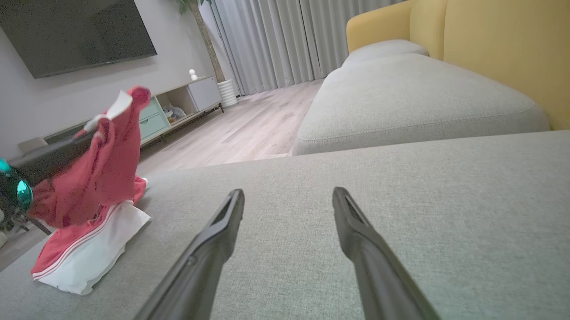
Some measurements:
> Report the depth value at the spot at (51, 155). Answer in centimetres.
About 21.3 cm from the camera.
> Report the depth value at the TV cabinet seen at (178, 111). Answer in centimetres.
About 251.3 cm from the camera.
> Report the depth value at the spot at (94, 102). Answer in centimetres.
About 191.4 cm from the camera.
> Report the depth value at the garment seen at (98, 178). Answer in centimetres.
About 22.2 cm from the camera.
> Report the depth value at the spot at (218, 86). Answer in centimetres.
About 304.8 cm from the camera.
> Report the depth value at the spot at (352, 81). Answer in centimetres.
About 84.9 cm from the camera.
